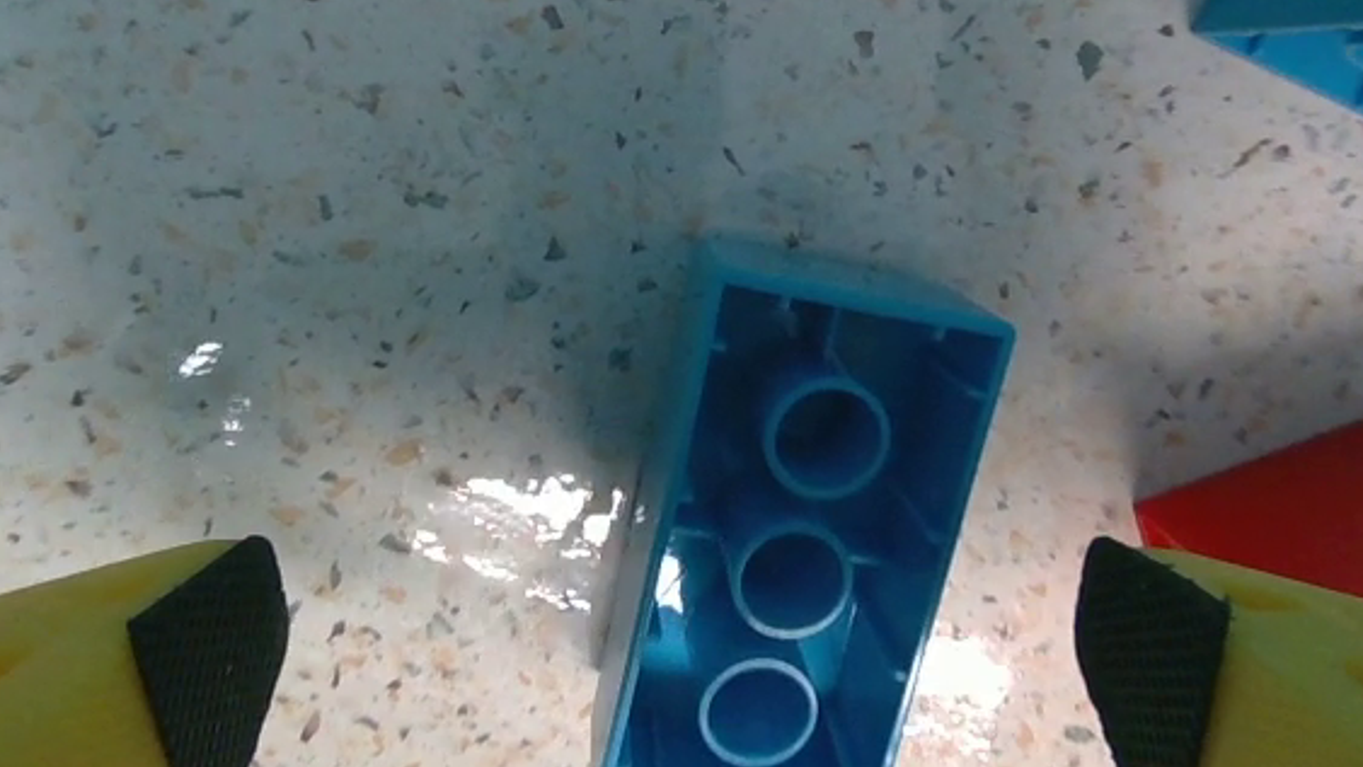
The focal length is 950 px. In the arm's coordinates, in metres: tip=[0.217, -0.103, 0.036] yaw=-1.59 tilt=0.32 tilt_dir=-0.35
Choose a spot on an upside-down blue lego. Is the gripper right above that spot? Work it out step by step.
Upside-down blue lego: pixel (802, 577)
Spot straight below the gripper: (673, 558)
Gap right in the image ≈ 0.014 m
Gap up in the image ≈ -0.004 m
Image right, in the arm's axes = (cos(yaw), sin(yaw)) = (cos(-1.59), sin(-1.59)) = (-0.019, -1.000)
Image up, in the arm's axes = (-sin(yaw), cos(yaw)) = (1.000, -0.019)
Move = gap right × image right + gap up × image up = 0.014 × (-0.019, -1.000) + (-0.004) × (1.000, -0.019) = (-0.004, -0.014) m
New position = tip + move = (0.217, -0.103) + (-0.004, -0.014) = (0.213, -0.117) m
Distance to move = √((-0.004)² + (-0.014)²) = 0.015 m
Lined up (within 0.02 m)? 0.015 < 0.02, so yes
